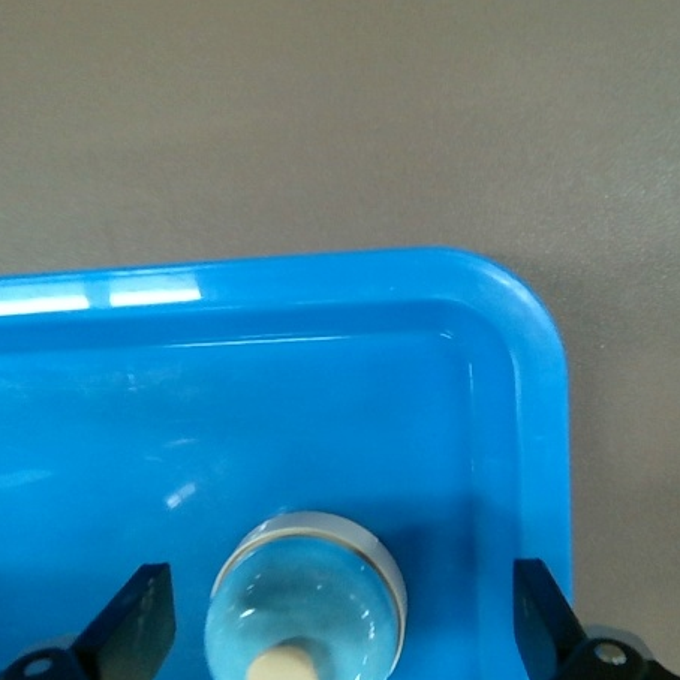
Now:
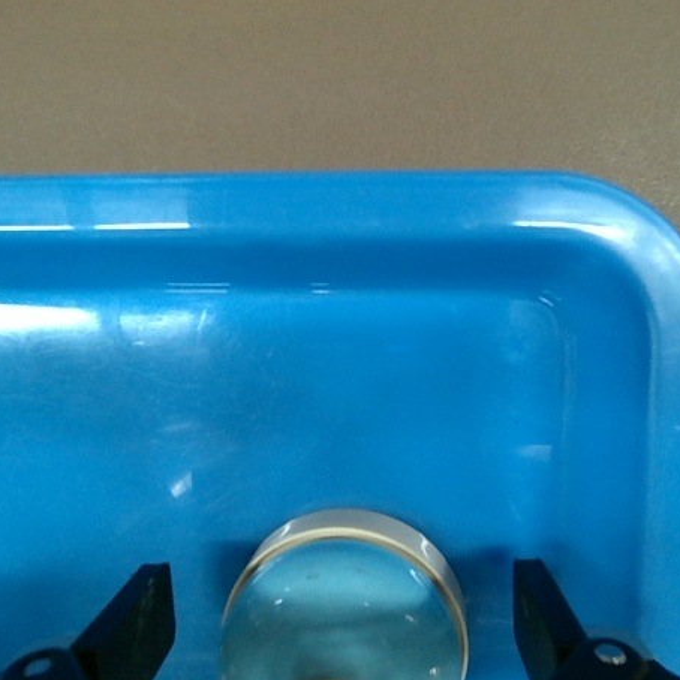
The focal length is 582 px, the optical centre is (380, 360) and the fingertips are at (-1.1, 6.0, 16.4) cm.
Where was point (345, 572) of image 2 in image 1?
[300, 562]
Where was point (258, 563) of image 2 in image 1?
[236, 557]
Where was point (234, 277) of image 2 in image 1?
[212, 334]
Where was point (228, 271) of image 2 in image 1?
[206, 330]
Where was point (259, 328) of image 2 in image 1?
[234, 371]
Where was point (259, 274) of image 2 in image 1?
[231, 331]
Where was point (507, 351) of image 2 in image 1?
[421, 379]
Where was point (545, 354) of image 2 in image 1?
[451, 379]
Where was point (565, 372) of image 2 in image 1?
[466, 392]
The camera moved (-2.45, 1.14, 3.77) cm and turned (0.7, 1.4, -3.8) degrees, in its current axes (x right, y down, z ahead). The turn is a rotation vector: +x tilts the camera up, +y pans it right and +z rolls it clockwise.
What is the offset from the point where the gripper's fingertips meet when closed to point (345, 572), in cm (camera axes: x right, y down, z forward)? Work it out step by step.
In image 1: (300, 562)
Lens distortion: small
Without the rotation = (300, 562) rotated by (-0.7, -1.4, 3.8) degrees = (272, 565)
Parallax in x = 272 - 345 = -73 px
Pixels from centre = 272 - 380 = -108 px
Depth = (focal length * move right - pixels from centre * move ahead) / parallax = (582 * (-2.45) - (-108) * 3.77) / (-73) = (-1425.9 - (-407.16)) / (-73) = -1018.74 / (-73) = 14.0 cm
Right of the camera = (x - centre x) * depth / focal length = (345 - 380) * 14.0 / 582 = -0.8 cm
Down from the camera = (y - centre y) * depth / focal length = (572 - 360) * 14.0 / 582 = 5.1 cm
From the fingertips = (right, down, depth) - fingertips = (-0.8, 5.1, 14.0) - (-1.1, 6.0, 16.4) = (0.3, -0.9, -2.4) cm
Between the fingers? maybe
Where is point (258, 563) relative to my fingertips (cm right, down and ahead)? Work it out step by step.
In image 1: (236, 557)
Lens distortion: small
Without the rotation = (236, 557) rotated by (-0.7, -1.4, 3.8) degrees = (207, 556)
Parallax in x = 207 - 258 = -51 px
Pixels from centre = 207 - 380 = -173 px
Depth = (focal length * move right - pixels from centre * move ahead) / parallax = (582 * (-2.45) - (-173) * 3.77) / (-51) = (-1425.9 - (-652.21)) / (-51) = -773.69 / (-51) = 15.2 cm
Right of the camera = (x - centre x) * depth / focal length = (258 - 380) * 15.2 / 582 = -3.2 cm
Down from the camera = (y - centre y) * depth / focal length = (563 - 360) * 15.2 / 582 = 5.3 cm
From the fingertips = (right, down, depth) - fingertips = (-3.2, 5.3, 15.2) - (-1.1, 6.0, 16.4) = (-2.1, -0.7, -1.2) cm
Between the fingers? maybe
